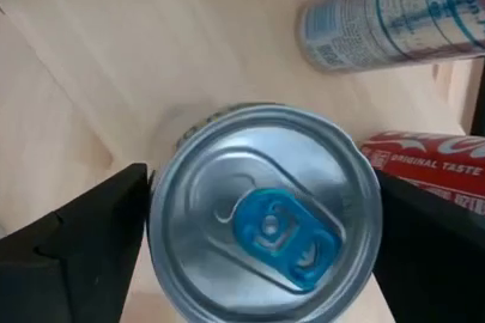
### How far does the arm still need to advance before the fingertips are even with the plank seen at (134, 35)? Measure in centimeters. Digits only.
11.7

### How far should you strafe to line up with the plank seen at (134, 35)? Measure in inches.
2.1 left

